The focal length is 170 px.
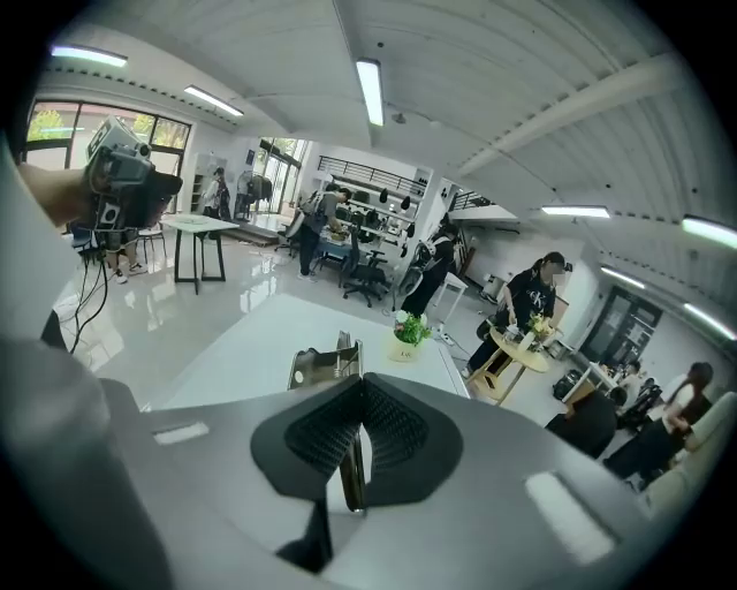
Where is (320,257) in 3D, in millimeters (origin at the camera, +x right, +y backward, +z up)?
(-826, -3232, 601)

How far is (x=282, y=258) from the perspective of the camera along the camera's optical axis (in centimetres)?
333.8

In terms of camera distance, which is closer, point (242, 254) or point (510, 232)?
point (242, 254)

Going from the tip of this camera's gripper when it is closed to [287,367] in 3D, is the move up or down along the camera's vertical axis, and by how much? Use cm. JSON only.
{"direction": "down", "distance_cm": 15.4}

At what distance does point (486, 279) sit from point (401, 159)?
4.026m

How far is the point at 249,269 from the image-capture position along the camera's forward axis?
255.3 centimetres

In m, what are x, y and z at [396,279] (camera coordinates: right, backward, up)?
(0.668, -3.564, 0.203)

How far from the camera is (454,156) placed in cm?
255.8

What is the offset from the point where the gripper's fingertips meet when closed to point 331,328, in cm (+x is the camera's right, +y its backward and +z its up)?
(-11.5, -52.1, -9.3)

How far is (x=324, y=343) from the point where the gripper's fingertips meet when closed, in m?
0.473

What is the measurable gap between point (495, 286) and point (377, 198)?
409.6cm

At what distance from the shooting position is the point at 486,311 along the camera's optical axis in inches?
155.82

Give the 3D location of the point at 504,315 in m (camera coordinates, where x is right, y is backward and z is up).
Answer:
(1.369, -1.426, -0.253)

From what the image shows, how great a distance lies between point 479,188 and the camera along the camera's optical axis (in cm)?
301.9

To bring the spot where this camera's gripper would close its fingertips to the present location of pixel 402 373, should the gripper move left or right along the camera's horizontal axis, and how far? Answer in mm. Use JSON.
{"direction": "right", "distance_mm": 129}

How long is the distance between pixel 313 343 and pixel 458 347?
2.368 meters

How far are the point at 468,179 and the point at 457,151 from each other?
831 millimetres

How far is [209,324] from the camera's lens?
1.349m

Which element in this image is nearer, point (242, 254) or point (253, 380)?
point (253, 380)

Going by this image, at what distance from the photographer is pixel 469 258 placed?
16.190 feet

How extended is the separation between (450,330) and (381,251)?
5.700 feet

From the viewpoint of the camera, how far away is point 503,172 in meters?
2.176

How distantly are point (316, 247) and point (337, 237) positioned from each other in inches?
15.38

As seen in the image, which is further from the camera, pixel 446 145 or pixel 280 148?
pixel 280 148

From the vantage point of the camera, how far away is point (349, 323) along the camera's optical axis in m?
0.697

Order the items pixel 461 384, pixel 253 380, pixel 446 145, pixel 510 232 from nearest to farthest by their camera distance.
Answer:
1. pixel 253 380
2. pixel 461 384
3. pixel 446 145
4. pixel 510 232

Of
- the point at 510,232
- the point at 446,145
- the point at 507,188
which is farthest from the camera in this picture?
the point at 510,232
